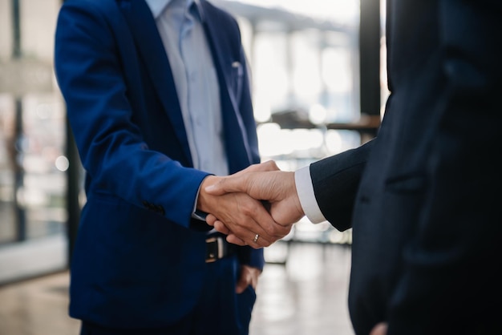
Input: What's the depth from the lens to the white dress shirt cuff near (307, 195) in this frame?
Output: 1.38m
